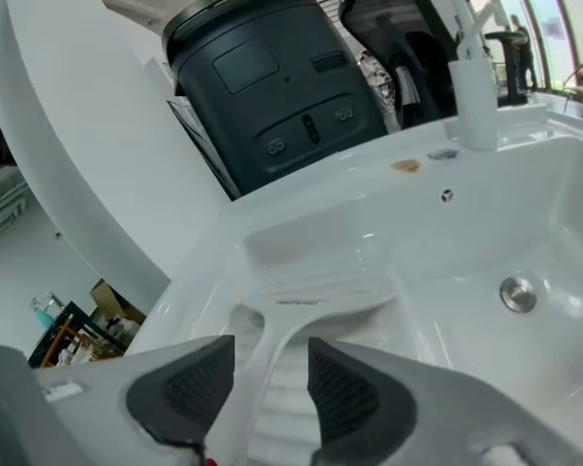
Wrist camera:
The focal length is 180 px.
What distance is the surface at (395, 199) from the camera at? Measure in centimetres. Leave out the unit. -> 19.5
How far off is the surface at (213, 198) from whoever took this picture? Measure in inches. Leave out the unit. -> 13.1
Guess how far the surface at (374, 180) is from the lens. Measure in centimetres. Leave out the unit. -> 22.4
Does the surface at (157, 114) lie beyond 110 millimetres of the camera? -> yes
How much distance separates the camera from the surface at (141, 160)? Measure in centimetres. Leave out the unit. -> 20.2
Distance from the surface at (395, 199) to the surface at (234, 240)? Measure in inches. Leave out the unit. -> 8.3
